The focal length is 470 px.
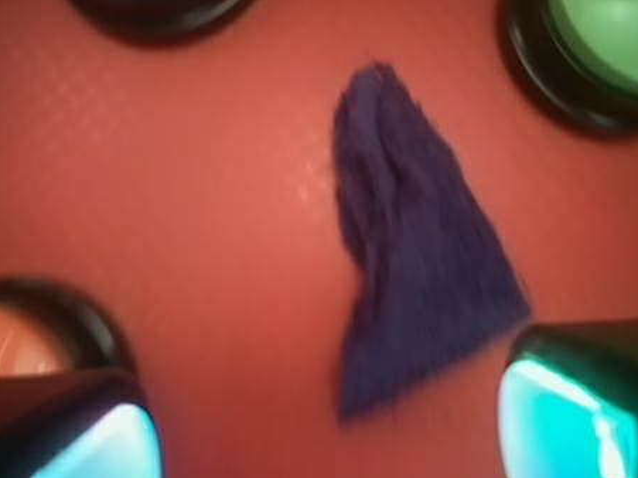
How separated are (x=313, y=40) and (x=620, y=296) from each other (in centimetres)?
15.8

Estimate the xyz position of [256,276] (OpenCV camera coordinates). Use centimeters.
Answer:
(-2.3, 1.4, 17.6)

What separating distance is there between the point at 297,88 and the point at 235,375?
0.367ft

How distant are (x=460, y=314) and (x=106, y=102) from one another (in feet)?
0.516

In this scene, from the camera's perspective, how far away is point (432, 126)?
175mm

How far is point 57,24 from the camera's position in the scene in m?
0.185

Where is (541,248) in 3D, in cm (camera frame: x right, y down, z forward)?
(8.6, 0.4, 17.6)

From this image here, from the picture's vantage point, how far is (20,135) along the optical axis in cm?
18.2

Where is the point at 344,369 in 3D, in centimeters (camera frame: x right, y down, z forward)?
(0.9, 4.7, 16.6)

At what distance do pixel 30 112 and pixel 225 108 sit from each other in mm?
79

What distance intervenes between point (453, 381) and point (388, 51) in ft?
0.427

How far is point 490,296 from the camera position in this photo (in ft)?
0.553

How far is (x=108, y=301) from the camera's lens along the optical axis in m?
0.176

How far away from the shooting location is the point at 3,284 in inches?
6.67

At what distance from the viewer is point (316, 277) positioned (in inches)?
6.94

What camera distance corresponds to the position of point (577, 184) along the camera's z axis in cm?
17.8

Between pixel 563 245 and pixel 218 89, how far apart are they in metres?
0.147

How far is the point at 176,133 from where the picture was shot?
0.180m
